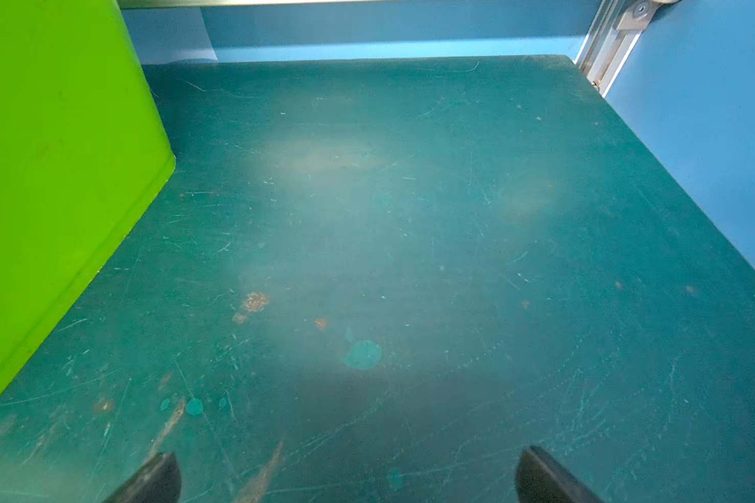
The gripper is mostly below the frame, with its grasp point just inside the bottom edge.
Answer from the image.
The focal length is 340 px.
### Fingertips to the lime-green bin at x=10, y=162: how far, in centimetres? Tell me briefly.
Estimated at 18.1 centimeters.

